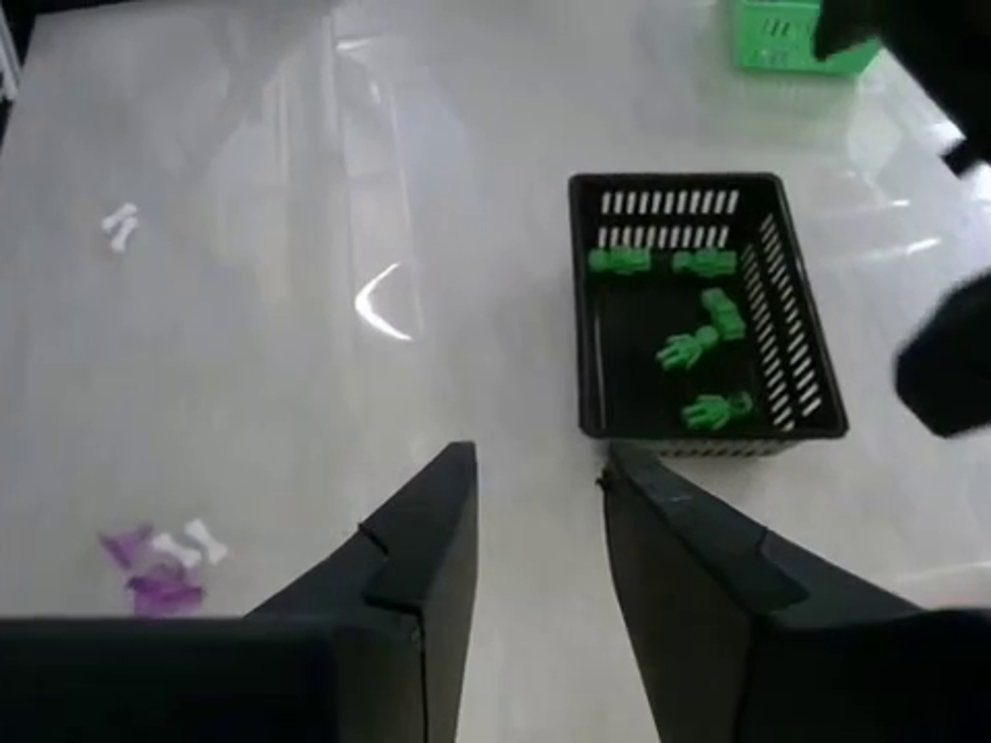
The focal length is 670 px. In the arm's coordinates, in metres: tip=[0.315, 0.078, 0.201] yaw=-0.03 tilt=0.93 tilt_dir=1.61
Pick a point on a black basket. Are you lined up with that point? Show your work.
Black basket: at (702, 310)
Spot straight below the gripper: (558, 673)
Gap right in the image ≈ 0.089 m
Gap up in the image ≈ 0.184 m
Image right, in the arm's axes = (cos(yaw), sin(yaw)) = (cos(-0.03), sin(-0.03)) = (1.000, -0.030)
Image up, in the arm's axes = (-sin(yaw), cos(yaw)) = (0.030, 1.000)
Move = gap right * image right + gap up * image up = 0.089 * (1.000, -0.030) + 0.184 * (0.030, 1.000) = (0.095, 0.181) m
Goal = tip + move = (0.315, 0.078) + (0.095, 0.181) = (0.410, 0.259) m
Length of the move = sqrt(0.095^2 + 0.181^2) = 0.204 m
Lined up (within 0.02 m)? 0.204 >= 0.02, so no
